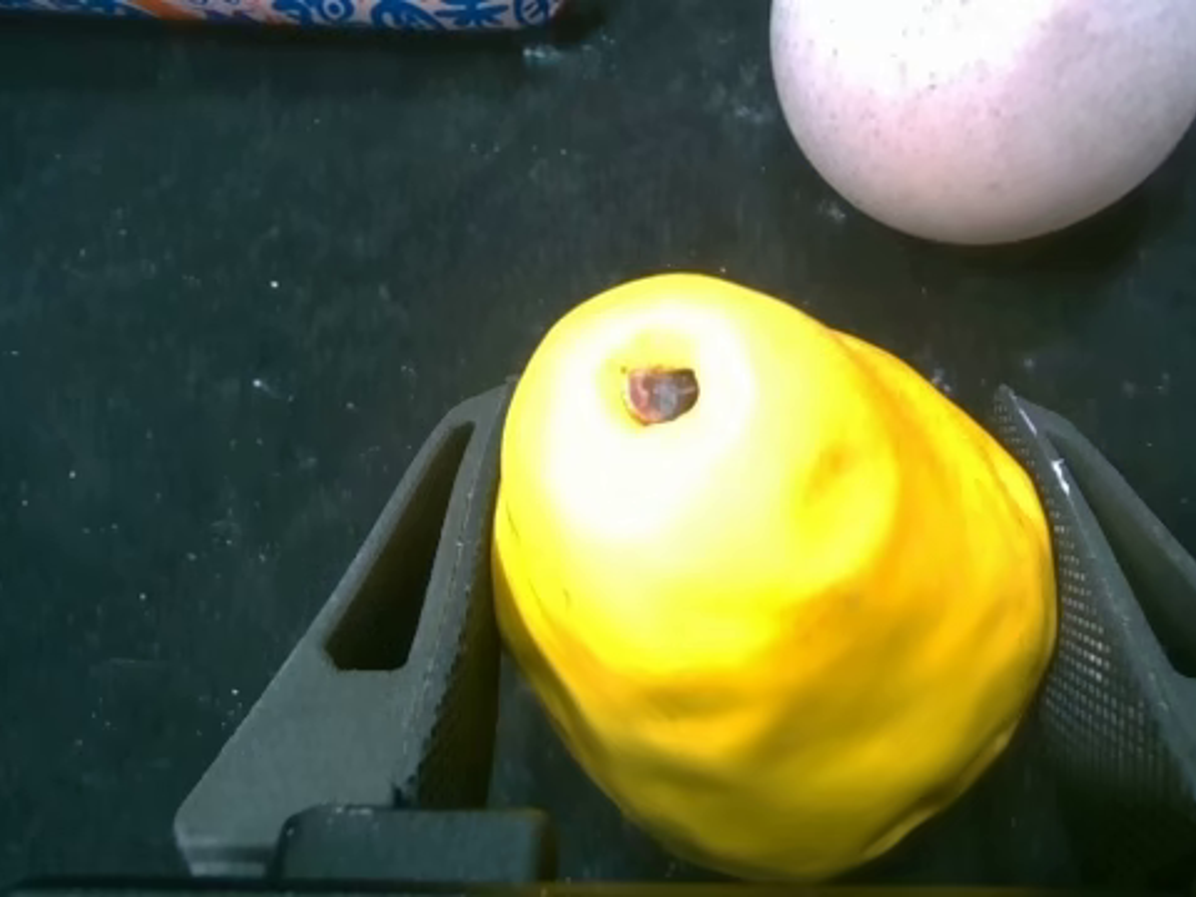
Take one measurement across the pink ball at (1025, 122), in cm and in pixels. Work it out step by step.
True span ≈ 6.0 cm
Opposite edges: (786, 122), (1192, 122)
Apparent span = 1192 - 786 = 406 px
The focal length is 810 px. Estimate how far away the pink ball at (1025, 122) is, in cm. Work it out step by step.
Distance = focal length * true span / apparent span = 810 * 6.0 / 406 = 12.0 cm
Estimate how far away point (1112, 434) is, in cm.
13.8
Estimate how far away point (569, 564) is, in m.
0.072
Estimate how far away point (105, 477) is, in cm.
14.2
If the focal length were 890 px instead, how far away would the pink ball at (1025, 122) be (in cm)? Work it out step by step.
Distance = focal length * true span / apparent span = 890 * 6.0 / 406 = 13.2 cm
